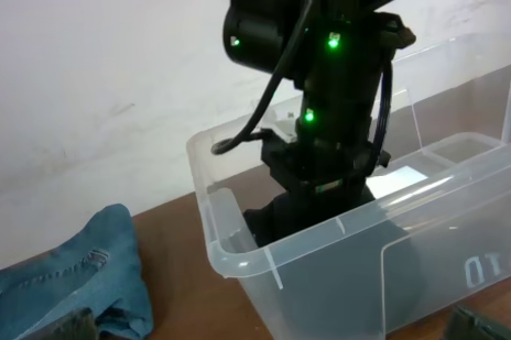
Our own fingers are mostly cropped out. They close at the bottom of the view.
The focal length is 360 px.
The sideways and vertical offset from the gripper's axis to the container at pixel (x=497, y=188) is 15.6 cm right and 3.1 cm down.
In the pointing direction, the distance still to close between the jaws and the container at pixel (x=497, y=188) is 15.6 cm.
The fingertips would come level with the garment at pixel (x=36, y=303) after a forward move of 23.7 cm.
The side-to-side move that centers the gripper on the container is 15.6 cm right.
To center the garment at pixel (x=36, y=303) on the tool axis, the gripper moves 27.0 cm left and 21.1 cm down.
